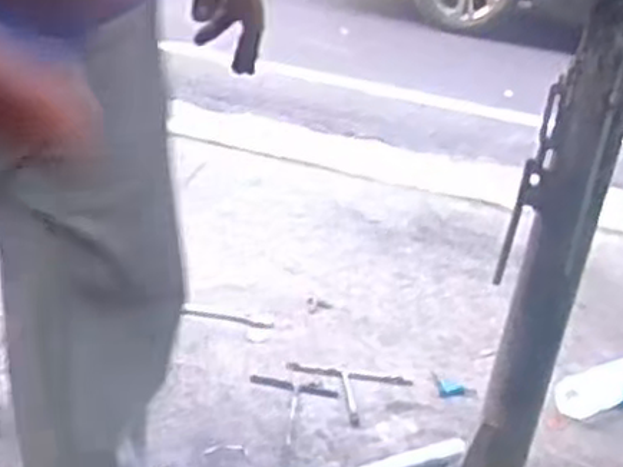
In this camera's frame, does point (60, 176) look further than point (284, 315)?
No

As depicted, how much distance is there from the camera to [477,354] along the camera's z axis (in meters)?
2.072

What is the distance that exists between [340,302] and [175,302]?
1.165 metres

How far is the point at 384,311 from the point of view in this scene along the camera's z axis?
2.183 metres

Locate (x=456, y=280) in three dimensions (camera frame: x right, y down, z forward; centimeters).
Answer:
(36.2, 11.6, 242.9)

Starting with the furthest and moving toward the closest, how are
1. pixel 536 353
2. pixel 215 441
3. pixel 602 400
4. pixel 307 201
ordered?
pixel 307 201 → pixel 602 400 → pixel 215 441 → pixel 536 353

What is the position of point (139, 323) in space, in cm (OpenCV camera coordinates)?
(-18.5, 9.6, 102.5)

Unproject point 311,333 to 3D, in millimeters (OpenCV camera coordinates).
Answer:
(-1, 210, 2032)

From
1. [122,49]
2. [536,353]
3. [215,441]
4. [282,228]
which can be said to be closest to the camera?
[122,49]

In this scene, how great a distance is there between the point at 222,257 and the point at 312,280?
0.714 ft

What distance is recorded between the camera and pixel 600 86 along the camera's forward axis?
1.281 meters

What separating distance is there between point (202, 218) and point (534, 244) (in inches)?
46.07

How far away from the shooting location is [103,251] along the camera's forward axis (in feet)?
3.224

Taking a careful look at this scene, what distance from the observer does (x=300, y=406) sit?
5.805ft

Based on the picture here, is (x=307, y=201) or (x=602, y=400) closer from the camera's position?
(x=602, y=400)

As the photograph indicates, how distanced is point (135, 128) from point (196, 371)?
940 millimetres

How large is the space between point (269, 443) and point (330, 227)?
1040 millimetres

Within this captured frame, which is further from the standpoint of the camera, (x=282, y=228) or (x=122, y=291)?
(x=282, y=228)

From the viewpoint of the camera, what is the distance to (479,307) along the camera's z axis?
2.306m

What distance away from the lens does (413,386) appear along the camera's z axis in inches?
75.13

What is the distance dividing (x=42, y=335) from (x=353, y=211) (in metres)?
1.821

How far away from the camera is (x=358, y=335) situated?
6.775 feet

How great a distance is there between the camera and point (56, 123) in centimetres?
89.9
